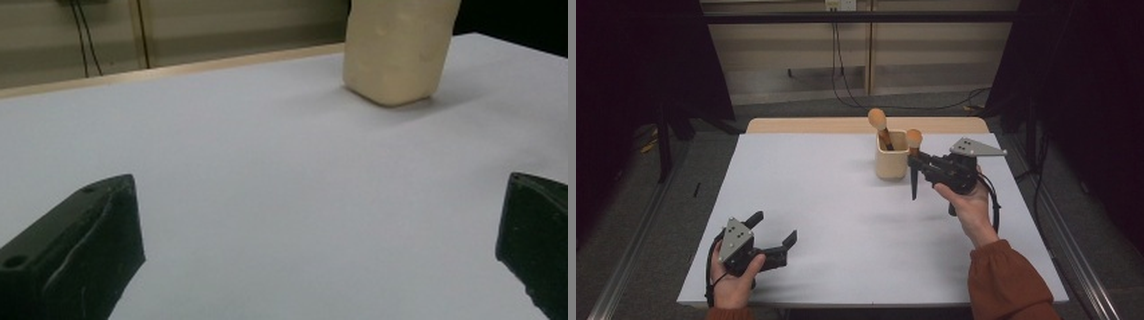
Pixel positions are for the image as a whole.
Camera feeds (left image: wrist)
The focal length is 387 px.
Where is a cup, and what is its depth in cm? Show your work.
Position in the image: (400, 36)
Endpoints: (346, 32), (446, 49)
Apparent size = √((446 - 346)² + (49 - 32)²) = 101 px
Actual size ≈ 9.6 cm
Depth = focal length × actual size / apparent size = 387 × 9.6 / 101 = 36.8 cm
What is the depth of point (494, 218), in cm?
24.5
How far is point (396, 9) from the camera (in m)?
0.33
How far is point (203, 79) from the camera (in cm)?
42.9
